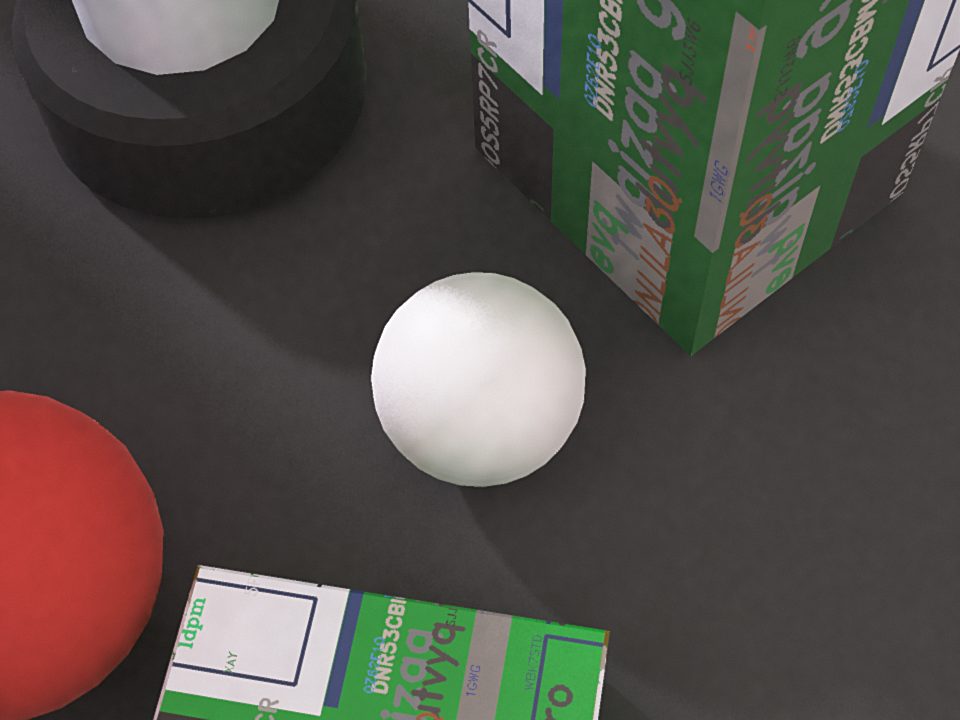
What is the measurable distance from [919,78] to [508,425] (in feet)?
0.35

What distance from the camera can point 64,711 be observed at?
0.914 feet

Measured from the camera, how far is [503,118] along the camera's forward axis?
0.32 metres

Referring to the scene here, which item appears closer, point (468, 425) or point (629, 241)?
point (468, 425)

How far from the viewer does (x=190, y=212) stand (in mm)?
328

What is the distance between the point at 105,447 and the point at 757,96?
0.13 meters

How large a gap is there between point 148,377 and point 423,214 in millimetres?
73

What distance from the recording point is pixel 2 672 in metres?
0.24

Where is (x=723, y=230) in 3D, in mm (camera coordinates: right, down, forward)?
(46, -25, 272)

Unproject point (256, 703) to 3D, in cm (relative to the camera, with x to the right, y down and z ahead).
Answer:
(-3.9, 6.0, 24.9)

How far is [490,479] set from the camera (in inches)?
10.97

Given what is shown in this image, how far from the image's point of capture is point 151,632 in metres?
0.29

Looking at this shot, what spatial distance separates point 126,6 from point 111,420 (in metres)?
0.09

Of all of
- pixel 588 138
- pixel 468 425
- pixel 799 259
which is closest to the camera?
pixel 468 425

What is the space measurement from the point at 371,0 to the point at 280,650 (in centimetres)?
18.3

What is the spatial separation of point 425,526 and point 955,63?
0.577ft

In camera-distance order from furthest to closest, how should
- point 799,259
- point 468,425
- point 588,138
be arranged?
point 799,259
point 588,138
point 468,425

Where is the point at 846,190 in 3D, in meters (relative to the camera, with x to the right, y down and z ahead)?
(0.078, -0.036, 0.304)

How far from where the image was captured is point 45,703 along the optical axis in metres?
0.25

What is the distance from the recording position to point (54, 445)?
9.84 inches

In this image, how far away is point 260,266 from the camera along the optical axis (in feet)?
1.07

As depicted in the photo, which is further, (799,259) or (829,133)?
(799,259)
